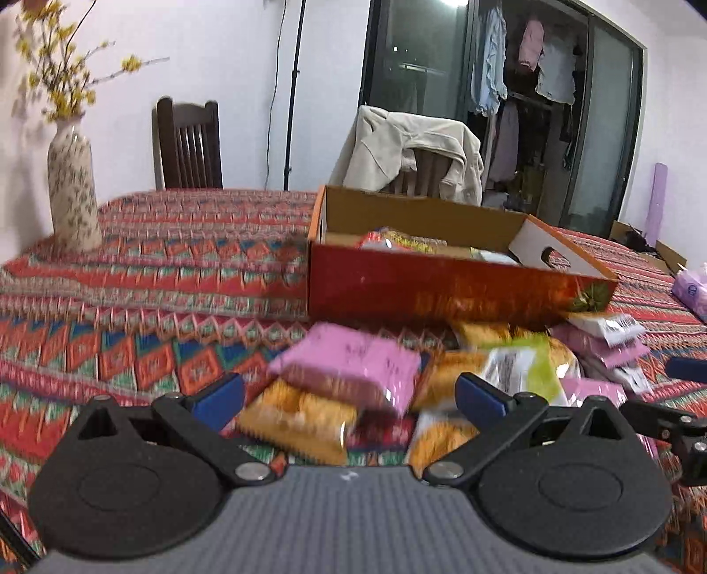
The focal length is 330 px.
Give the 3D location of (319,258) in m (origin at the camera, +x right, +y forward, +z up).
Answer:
(-0.023, 0.248, 0.027)

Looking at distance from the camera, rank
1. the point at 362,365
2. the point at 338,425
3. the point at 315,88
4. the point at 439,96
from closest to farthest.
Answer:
1. the point at 338,425
2. the point at 362,365
3. the point at 315,88
4. the point at 439,96

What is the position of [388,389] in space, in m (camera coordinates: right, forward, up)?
(0.021, 0.179, -0.053)

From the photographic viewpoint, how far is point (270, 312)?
281 millimetres

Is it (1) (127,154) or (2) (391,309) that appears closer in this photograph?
(2) (391,309)

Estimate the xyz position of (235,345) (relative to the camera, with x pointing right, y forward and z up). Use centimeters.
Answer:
(-8.6, 23.7, -3.9)

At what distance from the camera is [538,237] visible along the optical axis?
42.8 centimetres

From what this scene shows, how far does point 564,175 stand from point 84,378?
4007 mm

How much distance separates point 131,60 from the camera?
0.327m

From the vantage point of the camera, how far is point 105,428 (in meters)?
0.070

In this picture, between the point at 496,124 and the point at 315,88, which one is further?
the point at 496,124

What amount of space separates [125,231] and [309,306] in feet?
1.171

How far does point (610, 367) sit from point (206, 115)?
47.27 inches

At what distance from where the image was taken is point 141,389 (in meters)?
0.183

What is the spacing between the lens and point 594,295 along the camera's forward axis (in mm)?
275

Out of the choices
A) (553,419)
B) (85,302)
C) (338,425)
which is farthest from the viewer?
(85,302)

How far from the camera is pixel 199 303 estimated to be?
0.278 meters

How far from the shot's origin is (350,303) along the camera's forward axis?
27.0 cm

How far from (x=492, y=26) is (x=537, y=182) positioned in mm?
2119

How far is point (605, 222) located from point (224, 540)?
3171 millimetres

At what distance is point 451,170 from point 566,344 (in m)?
1.064

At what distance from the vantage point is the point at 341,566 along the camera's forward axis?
3.6 centimetres
